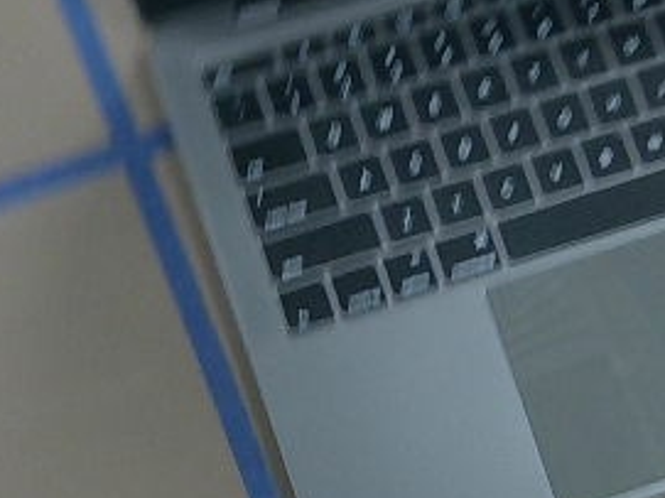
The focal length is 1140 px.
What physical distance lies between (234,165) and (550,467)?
154mm

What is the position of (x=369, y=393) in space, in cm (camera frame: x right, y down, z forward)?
(1.3, 5.0, 39.3)

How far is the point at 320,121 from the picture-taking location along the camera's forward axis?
0.41 meters

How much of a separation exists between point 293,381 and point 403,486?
0.05m

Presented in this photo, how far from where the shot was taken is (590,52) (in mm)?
416

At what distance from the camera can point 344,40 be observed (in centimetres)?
41.8

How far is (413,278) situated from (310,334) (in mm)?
41

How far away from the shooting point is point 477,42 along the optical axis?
0.42 m

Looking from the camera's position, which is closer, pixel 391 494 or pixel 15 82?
pixel 391 494

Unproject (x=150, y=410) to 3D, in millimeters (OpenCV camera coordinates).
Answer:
(-62, 56, 395)

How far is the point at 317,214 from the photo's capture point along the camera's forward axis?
40.4 cm

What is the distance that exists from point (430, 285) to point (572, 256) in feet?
0.17

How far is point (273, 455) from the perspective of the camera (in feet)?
1.29

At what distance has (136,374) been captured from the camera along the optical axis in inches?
15.63

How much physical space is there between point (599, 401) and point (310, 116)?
5.67 inches

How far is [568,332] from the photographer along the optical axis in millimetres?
398

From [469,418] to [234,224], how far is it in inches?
4.20

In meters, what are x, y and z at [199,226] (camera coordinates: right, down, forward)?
(-0.046, -0.008, 0.407)

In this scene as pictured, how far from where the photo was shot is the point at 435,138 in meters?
0.41

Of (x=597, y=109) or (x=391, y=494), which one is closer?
(x=391, y=494)
